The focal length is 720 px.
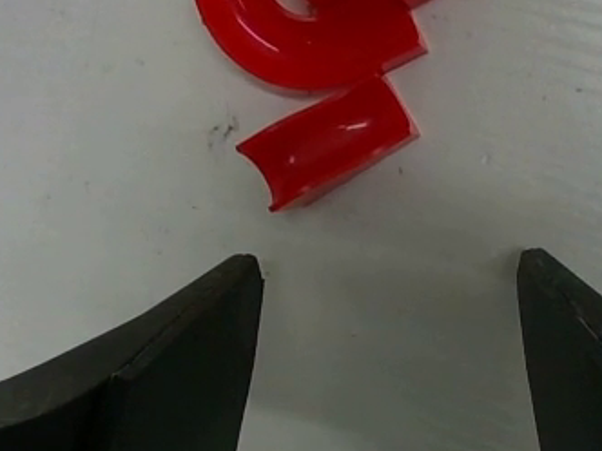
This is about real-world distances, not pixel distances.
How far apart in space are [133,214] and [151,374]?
0.092m

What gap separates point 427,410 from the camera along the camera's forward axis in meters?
0.161

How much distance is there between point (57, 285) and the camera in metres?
0.192

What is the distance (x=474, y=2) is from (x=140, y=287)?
0.341 feet

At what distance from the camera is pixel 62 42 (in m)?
0.184

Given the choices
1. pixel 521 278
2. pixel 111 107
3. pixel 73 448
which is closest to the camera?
pixel 73 448

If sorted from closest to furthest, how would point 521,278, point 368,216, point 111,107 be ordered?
point 521,278
point 368,216
point 111,107

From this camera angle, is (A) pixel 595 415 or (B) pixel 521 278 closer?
(A) pixel 595 415

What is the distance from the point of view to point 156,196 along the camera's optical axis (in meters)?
0.179

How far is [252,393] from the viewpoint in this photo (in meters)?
0.176

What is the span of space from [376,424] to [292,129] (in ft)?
0.228

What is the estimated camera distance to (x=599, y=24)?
139 millimetres

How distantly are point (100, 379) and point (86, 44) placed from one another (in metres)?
0.115

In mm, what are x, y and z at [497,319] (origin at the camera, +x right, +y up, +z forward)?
(43, -21, 153)

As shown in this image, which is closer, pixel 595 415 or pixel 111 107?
pixel 595 415

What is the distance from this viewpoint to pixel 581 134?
143 millimetres

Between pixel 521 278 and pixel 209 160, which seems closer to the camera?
pixel 521 278

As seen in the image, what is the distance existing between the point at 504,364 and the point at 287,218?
2.32 inches

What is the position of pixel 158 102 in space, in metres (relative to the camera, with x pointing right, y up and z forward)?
(-0.033, 0.030, 0.177)

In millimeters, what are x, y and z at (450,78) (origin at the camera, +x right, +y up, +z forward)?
(32, 32, 152)

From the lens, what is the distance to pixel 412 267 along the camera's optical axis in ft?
0.521

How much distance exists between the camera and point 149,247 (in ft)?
0.595

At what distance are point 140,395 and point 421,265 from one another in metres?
0.082
